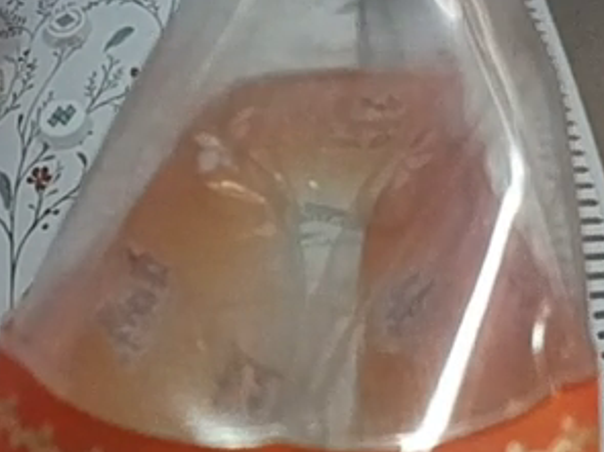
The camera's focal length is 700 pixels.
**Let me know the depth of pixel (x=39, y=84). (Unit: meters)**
0.416 m

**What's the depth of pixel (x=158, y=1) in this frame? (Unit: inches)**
17.8 in

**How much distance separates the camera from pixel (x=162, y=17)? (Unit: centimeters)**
44.5 cm

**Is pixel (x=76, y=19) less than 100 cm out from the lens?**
Yep

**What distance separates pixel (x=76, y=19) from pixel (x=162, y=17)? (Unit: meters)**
0.058 m

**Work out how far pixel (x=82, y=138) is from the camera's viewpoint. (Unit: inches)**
15.5 in

